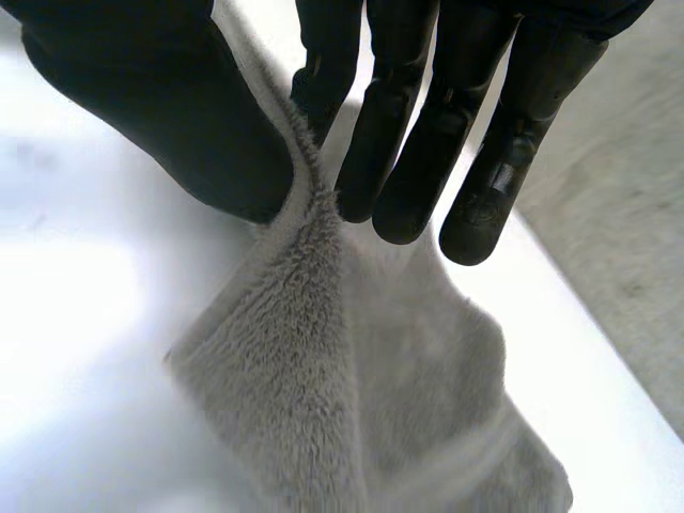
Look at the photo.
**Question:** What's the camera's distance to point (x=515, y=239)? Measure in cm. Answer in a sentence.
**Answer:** Point (x=515, y=239) is at a depth of 64.4 centimeters.

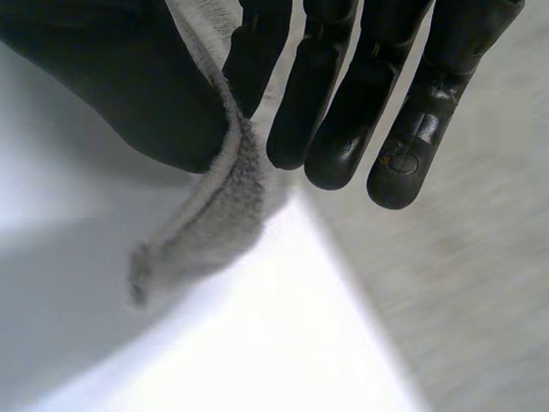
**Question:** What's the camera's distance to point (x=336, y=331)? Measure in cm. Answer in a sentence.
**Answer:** Point (x=336, y=331) is at a depth of 51.9 centimeters.

